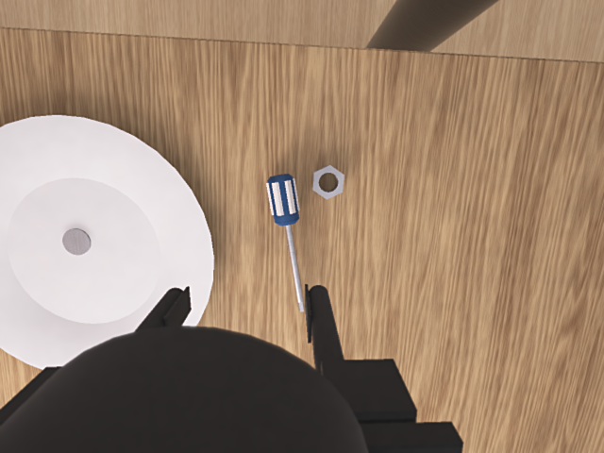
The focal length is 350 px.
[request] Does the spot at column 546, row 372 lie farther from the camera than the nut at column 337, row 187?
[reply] Yep.
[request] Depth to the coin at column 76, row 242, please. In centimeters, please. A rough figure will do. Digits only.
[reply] 31
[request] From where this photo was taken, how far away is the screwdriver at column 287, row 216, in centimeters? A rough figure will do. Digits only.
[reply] 29
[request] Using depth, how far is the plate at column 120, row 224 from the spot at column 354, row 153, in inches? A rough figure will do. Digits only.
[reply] 9
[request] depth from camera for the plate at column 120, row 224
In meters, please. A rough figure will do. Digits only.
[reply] 0.31
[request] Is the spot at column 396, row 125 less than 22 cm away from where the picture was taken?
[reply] Nope.
